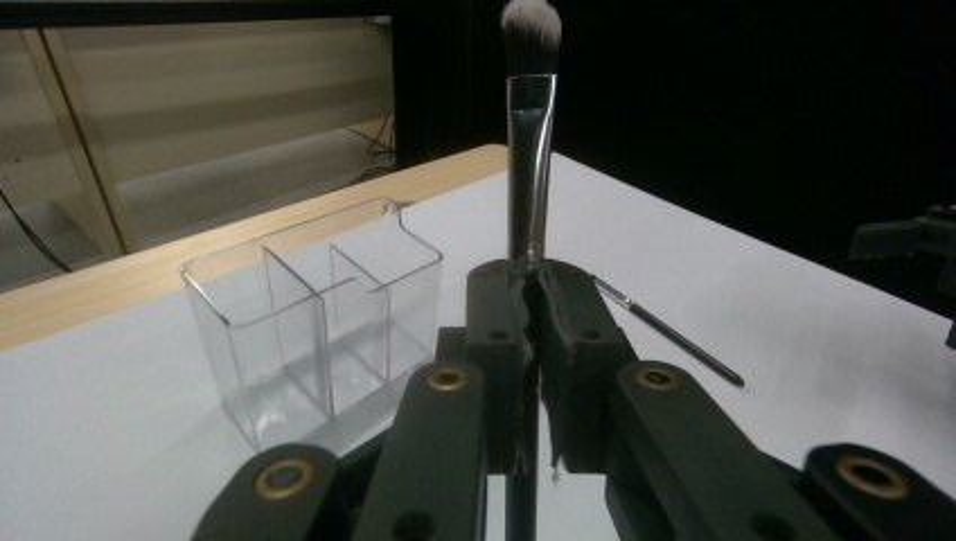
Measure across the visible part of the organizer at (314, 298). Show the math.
Physical size ≈ 11.2 cm
Edge pixels: (297, 227), (355, 405)
Apparent size = √((355 − 297)² + (405 − 227)²) = 187 px
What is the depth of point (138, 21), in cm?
83.0
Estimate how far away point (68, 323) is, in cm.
35.6
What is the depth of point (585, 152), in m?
1.27
